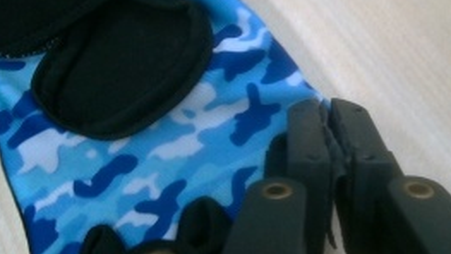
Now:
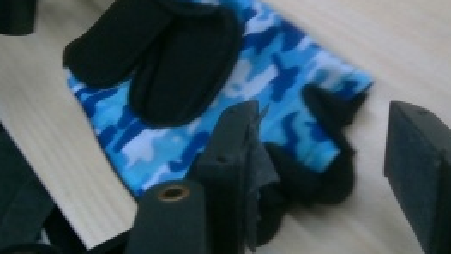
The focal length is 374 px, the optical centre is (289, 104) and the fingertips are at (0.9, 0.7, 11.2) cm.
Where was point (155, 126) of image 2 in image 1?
[65, 129]
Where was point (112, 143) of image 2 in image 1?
[7, 133]
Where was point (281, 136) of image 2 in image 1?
[228, 194]
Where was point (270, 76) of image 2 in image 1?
[237, 109]
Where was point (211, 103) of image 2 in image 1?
[152, 124]
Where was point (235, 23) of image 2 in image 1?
[207, 31]
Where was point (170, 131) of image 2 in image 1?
[86, 142]
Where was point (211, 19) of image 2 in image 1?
[172, 14]
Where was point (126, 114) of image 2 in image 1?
[24, 101]
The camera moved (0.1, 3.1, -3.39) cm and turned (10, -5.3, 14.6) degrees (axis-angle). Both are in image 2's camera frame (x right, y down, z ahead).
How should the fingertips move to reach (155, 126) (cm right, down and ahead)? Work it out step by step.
Match in image 1: (65, 129)
Lens distortion: small
Corrected for the turn = (65, 129) rotated by (-10, 5.3, -14.6) degrees = (123, 244)
Disparity in y = 244 − 126 = 118 px
Pixels from centre = 244 − 104 = 140 px
Depth = (focal length × move down − pixels from centre × move ahead) / disparity = (374 × 3.1 − 140 × (-3.39)) / 118 = (1159.4 − (-474.6)) / 118 = 1634 / 118 = 13.8 cm
Right of the camera = (x − centre x) × depth / focal length = (155 − 289) × 13.8 / 374 = -4.9 cm
Down from the camera = (y − centre y) × depth / focal length = (126 − 104) × 13.8 / 374 = 0.8 cm
From the fingertips = (right, down, depth) − fingertips = (-4.9, 0.8, 13.8) − (0.9, 0.7, 11.2) = (-5.8, 0.1, 2.6) cm
Would the fingertips close on that exact spot? no
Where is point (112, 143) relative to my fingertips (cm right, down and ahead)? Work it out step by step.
Match in image 1: (7, 133)
Lens distortion: small
Corrected for the turn = (7, 133) rotated by (-10, 5.3, -14.6) degrees = (71, 261)
Disparity in y = 261 − 143 = 118 px
Pixels from centre = 261 − 104 = 157 px
Depth = (focal length × move down − pixels from centre × move ahead) / disparity = (374 × 3.1 − 157 × (-3.39)) / 118 = (1159.4 − (-532.23)) / 118 = 1691.63 / 118 = 14.3 cm
Right of the camera = (x − centre x) × depth / focal length = (112 − 289) × 14.3 / 374 = -6.8 cm
Down from the camera = (y − centre y) × depth / focal length = (143 − 104) × 14.3 / 374 = 1.5 cm
From the fingertips = (right, down, depth) − fingertips = (-6.8, 1.5, 14.3) − (0.9, 0.7, 11.2) = (-7.7, 0.8, 3.1) cm
Would the fingertips close on that exact spot? no
